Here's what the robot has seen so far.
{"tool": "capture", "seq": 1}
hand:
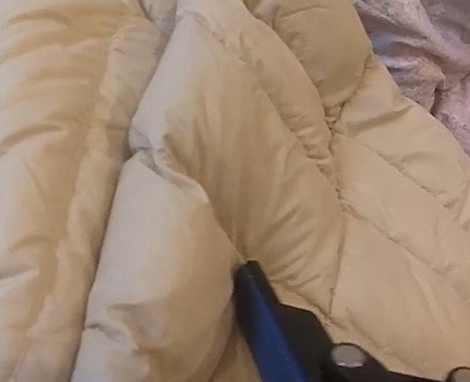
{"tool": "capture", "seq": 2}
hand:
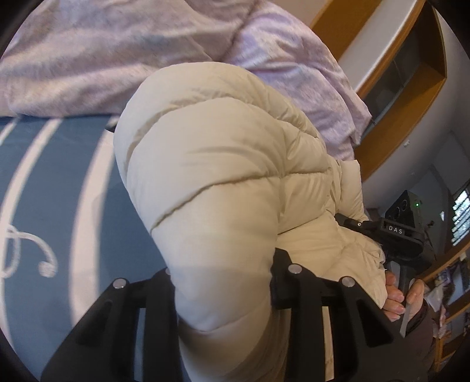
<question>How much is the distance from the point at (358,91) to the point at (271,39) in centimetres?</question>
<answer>54.2</answer>
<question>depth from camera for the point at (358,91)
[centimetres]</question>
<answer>53.5</answer>
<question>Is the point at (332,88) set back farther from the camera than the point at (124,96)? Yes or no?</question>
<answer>Yes</answer>
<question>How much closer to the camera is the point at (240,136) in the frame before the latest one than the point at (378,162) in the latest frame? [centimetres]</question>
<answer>106.6</answer>
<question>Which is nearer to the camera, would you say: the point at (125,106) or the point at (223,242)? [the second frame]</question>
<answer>point at (223,242)</answer>
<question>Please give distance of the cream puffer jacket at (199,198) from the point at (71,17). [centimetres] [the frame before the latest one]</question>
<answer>7.2</answer>
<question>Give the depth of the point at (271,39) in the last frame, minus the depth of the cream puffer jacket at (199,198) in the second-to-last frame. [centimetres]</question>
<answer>15.1</answer>
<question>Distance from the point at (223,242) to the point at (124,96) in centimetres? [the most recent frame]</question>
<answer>30.0</answer>
